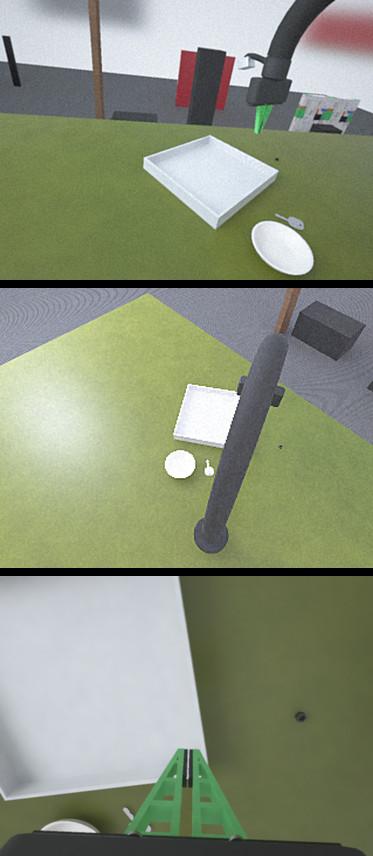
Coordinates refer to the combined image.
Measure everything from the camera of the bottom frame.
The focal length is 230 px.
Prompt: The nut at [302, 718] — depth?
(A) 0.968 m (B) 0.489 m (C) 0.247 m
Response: C

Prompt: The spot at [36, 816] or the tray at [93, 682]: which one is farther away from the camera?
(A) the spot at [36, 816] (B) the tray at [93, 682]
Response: A

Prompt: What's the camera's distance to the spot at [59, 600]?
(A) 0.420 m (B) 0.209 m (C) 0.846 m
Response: B

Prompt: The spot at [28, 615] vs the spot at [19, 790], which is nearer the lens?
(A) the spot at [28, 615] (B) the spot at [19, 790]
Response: A

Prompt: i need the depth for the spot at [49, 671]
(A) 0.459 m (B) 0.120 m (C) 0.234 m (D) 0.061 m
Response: C

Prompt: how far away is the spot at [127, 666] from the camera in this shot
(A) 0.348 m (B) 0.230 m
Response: B

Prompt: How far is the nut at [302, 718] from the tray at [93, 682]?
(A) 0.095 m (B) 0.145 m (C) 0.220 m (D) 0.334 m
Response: C

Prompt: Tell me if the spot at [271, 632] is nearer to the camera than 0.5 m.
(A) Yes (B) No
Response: A

